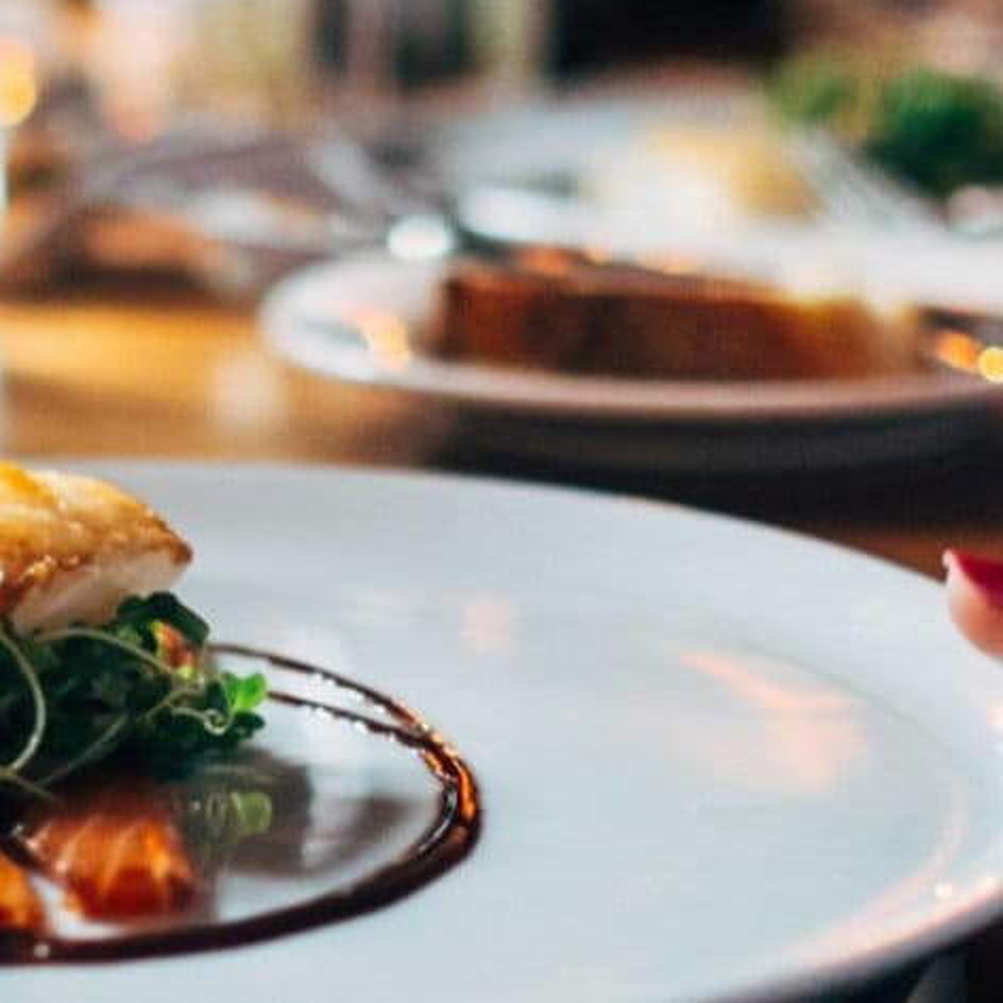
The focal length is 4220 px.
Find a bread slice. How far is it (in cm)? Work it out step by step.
Location: (661, 326)
Edge pixels: (440, 309), (916, 343)
Size in pixels = sqrt((916 - 440)^2 + (343 - 309)^2) = 477 px
Physical size ≈ 9.5 cm
Depth = focal length * physical size / size in pixels = 4220 * 9.5 / 477 = 84.0 cm
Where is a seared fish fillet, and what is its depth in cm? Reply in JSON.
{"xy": [22, 542], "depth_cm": 58.2}
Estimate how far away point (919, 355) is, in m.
0.839
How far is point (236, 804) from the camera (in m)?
0.566
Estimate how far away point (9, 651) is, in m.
0.574
